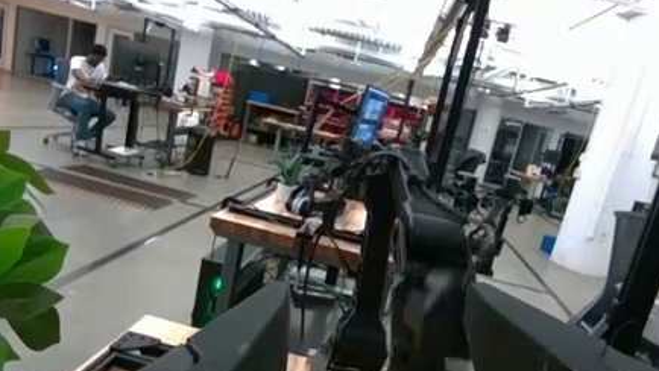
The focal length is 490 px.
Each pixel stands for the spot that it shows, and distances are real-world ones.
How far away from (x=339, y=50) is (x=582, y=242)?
3283 mm

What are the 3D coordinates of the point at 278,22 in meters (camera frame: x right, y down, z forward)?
(-0.548, -1.760, 5.479)

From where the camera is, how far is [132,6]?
564.4 cm

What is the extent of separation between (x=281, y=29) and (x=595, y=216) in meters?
3.842

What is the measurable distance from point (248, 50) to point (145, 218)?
2.328 meters

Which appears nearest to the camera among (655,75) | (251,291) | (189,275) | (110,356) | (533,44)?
(110,356)

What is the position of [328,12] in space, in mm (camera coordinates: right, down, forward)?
(-5, -1827, 5378)

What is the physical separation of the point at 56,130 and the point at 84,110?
20.23 inches

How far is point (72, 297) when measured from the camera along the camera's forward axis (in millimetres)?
2752

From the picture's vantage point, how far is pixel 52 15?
5.696 meters

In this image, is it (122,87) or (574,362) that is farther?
(122,87)

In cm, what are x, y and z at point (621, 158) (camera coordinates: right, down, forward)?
(287.6, -26.0, 476.3)

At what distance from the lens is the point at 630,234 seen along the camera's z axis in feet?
7.955

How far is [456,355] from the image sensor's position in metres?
0.474

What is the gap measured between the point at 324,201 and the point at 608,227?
4.166 m

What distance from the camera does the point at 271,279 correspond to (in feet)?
8.957

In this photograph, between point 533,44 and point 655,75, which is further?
point 533,44

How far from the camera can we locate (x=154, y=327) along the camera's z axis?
2.939 feet

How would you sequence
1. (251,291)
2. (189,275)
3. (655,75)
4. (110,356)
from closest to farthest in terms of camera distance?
(110,356) → (251,291) → (189,275) → (655,75)

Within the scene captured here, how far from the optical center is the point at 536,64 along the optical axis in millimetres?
5198

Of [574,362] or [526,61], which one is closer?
[574,362]

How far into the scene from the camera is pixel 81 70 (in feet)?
18.046

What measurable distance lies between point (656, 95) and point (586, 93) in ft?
2.171
